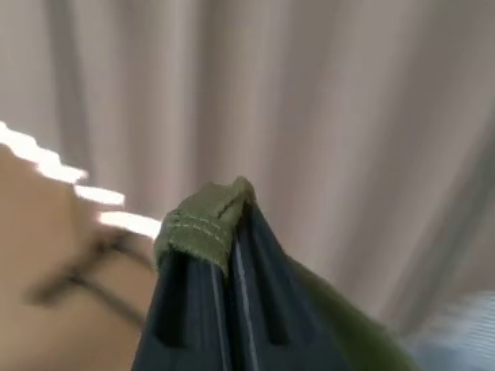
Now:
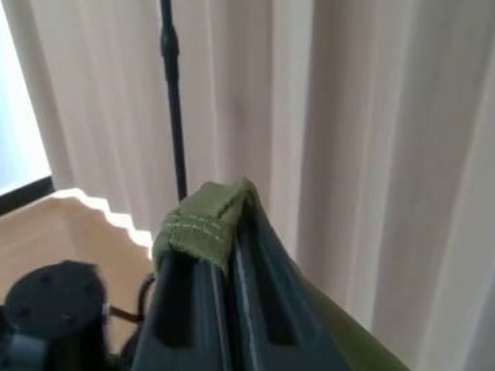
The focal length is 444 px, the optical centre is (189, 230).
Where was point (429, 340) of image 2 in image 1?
[304, 237]
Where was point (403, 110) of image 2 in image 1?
[291, 7]
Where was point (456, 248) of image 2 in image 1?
[330, 148]
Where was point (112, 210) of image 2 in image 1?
out of view
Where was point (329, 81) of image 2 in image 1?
out of view
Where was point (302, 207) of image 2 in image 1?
[194, 109]
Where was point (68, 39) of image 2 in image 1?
out of view
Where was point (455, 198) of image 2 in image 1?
[331, 100]
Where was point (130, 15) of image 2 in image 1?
out of view
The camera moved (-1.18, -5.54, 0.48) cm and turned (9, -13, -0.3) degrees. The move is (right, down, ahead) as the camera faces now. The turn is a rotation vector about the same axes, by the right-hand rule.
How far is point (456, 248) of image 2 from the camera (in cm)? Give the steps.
In image 1: (330, 148)
Lens distortion: small
Without the rotation = (330, 148) rotated by (-9, 13, 0.3) degrees = (448, 215)
Disparity in y = 215 - 248 = -33 px
Pixels from centre = 215 - 230 = -15 px
Depth = (focal length · move down - pixels from centre · move ahead) / disparity = (444 · (-5.54) - (-15) · 0.48) / (-33) = (-2459.76 - (-7.2)) / (-33) = -2452.56 / (-33) = 74.3 cm
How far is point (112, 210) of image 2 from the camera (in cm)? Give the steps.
In image 1: out of view, so can't triangulate
Estimated depth ≈ 183.2 cm
